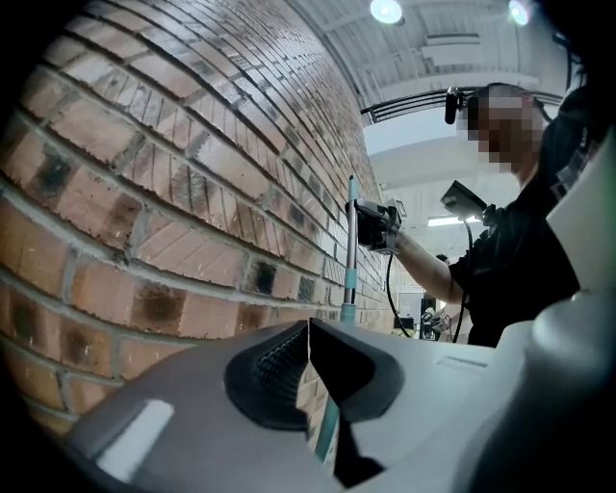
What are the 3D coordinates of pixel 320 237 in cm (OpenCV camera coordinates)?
(3.0, -2.2, 33.7)

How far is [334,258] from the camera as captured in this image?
392mm

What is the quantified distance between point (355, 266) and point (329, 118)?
62.7cm

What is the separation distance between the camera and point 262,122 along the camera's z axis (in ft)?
0.69

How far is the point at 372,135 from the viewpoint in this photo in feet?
4.17

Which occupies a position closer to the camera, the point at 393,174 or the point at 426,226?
the point at 393,174

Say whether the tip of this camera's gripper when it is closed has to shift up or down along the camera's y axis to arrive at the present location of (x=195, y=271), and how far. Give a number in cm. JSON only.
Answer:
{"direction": "up", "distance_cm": 2.8}

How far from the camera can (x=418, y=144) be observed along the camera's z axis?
0.94 m

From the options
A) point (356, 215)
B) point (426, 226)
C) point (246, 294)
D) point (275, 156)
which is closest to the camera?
point (246, 294)

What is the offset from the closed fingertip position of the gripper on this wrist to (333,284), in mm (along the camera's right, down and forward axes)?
(62, 48, 267)

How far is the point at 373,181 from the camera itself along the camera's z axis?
1.26 meters

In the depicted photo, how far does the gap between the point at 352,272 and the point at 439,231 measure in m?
3.50

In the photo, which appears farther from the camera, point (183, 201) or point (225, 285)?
point (225, 285)

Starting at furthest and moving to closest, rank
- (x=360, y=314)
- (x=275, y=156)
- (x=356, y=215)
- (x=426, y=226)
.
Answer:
(x=426, y=226), (x=360, y=314), (x=356, y=215), (x=275, y=156)

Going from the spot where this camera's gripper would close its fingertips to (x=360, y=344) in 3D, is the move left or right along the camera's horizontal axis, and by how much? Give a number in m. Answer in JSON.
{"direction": "right", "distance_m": 0.019}

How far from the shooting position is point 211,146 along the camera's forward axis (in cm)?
14.1

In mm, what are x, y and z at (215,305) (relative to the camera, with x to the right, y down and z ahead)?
(-103, 66, 140)

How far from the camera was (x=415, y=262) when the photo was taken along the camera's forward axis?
380mm

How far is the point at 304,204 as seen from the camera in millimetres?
297

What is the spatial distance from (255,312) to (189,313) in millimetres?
86

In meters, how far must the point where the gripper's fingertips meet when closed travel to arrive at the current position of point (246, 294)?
0.11

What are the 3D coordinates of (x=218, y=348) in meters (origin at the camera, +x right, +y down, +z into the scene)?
(-0.043, 0.049, 0.055)

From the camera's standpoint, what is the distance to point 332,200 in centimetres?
41.7

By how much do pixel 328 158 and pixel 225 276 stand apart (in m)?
0.46

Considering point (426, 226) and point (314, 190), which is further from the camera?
point (426, 226)

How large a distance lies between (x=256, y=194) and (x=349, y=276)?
0.21 meters

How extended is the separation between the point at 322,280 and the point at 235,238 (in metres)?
0.23
